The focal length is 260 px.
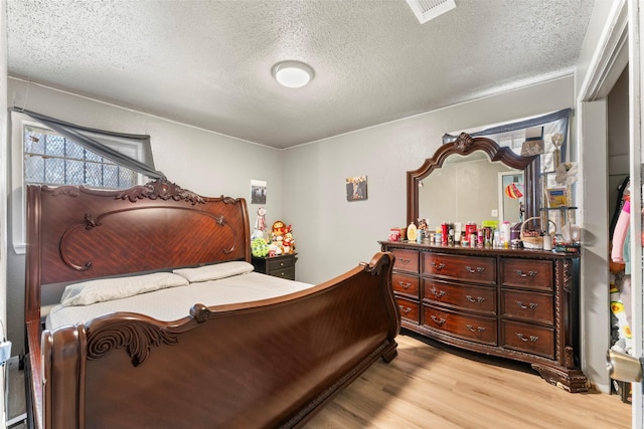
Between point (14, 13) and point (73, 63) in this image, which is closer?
point (14, 13)

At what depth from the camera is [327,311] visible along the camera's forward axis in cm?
164

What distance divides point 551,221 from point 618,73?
1070mm

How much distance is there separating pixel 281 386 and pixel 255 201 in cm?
308

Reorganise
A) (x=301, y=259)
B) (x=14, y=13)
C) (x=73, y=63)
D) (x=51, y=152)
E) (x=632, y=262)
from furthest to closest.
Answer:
(x=301, y=259) > (x=51, y=152) > (x=73, y=63) > (x=14, y=13) > (x=632, y=262)

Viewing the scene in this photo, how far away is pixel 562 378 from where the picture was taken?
186cm

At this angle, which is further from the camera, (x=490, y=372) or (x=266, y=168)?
(x=266, y=168)

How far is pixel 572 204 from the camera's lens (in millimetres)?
2094

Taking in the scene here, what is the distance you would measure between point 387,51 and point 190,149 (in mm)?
2634

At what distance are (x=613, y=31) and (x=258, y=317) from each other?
2182 millimetres

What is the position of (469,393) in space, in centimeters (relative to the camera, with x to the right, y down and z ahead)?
(104, 127, 183)

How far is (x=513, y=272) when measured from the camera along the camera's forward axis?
2.10 meters

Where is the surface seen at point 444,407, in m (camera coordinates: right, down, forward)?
(0.80, 1.27, 1.70)

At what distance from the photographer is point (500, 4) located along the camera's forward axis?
1.50 meters

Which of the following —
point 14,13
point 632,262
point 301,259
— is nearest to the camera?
point 632,262

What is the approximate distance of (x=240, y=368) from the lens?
3.95ft

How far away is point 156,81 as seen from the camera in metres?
2.29

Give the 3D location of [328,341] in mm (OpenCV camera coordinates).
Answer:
(42, 806, 1646)

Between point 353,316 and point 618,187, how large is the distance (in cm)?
223

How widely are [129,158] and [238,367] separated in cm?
252

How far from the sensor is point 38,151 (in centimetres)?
233

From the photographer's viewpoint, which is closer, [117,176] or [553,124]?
[553,124]

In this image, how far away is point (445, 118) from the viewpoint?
2.88 metres
